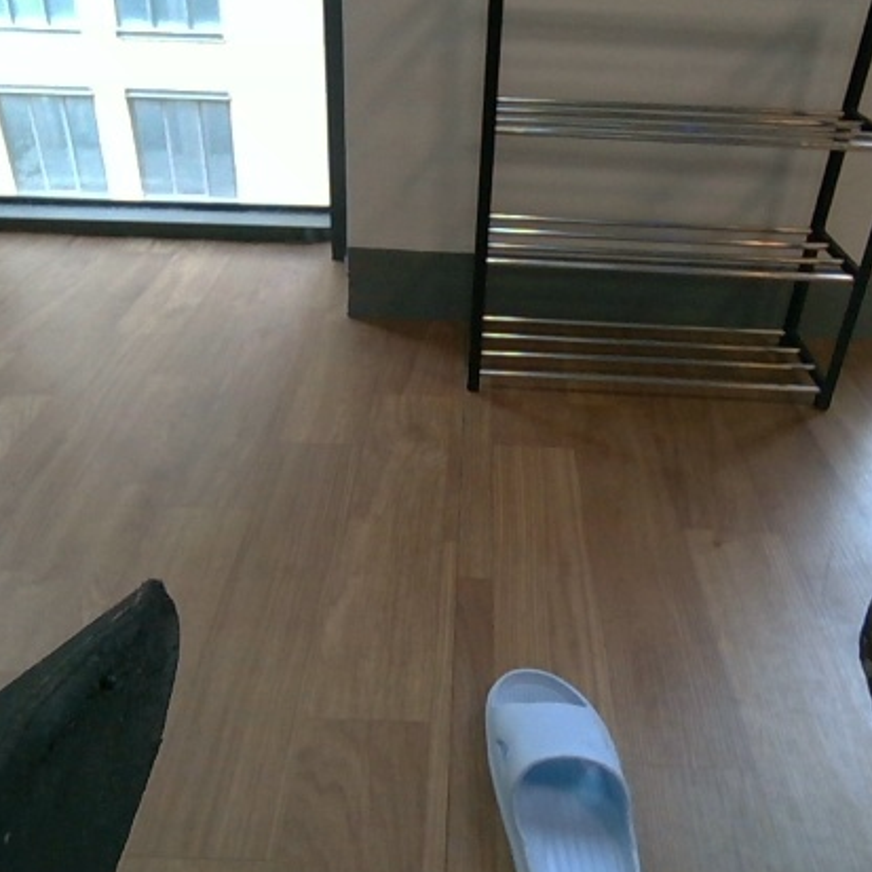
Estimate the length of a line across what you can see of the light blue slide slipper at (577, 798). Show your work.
Real size ≈ 9.1 cm
Edge pixels: (503, 817), (626, 787)
Apparent size = sqrt((626 - 503)^2 + (817 - 787)^2) = 127 px
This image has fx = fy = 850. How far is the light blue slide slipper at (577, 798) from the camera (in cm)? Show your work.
Depth = focal length * real size / apparent size = 850 * 9.1 / 127 = 60.9 cm
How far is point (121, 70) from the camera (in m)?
1.806
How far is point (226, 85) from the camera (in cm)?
180.5
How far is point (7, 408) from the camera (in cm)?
111.1
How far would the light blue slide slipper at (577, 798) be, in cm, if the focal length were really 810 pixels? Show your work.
Depth = focal length * real size / apparent size = 810 * 9.1 / 127 = 58.0 cm
